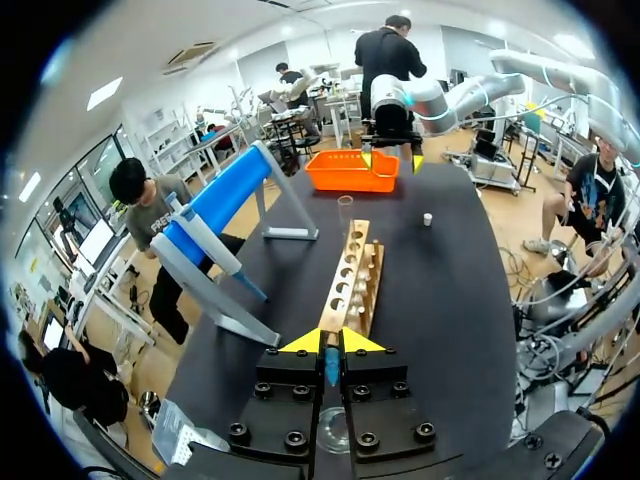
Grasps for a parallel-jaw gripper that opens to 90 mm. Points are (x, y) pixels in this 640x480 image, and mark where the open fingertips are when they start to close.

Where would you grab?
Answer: [[329, 223], [363, 210]]

